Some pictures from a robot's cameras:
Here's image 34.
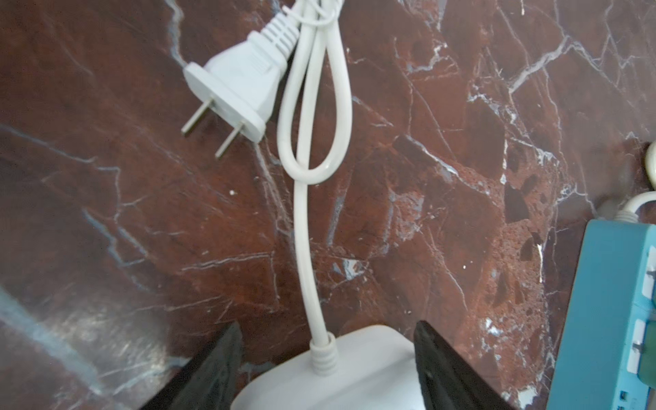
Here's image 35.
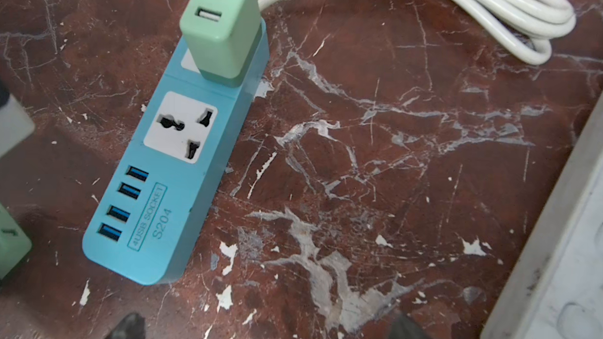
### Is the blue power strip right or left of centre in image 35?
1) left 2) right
1

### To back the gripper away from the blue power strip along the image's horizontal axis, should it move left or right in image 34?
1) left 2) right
1

